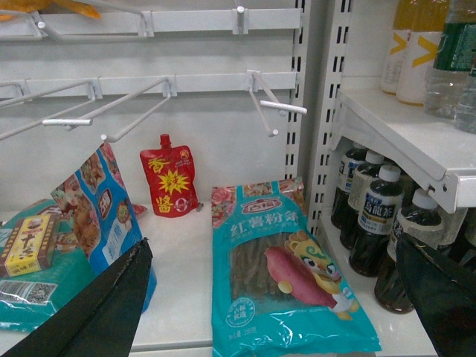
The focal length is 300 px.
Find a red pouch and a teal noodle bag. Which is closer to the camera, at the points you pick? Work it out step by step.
Red pouch: pixel (169, 169), depth ≈ 59.1 cm
Teal noodle bag: pixel (285, 300), depth ≈ 39.1 cm
Compare the depths: 39.1 < 59.1
Closer: teal noodle bag
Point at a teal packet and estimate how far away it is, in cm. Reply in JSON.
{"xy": [32, 297], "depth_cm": 38.5}
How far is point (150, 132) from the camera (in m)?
0.60
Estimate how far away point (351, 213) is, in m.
0.59
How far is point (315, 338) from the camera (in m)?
0.36
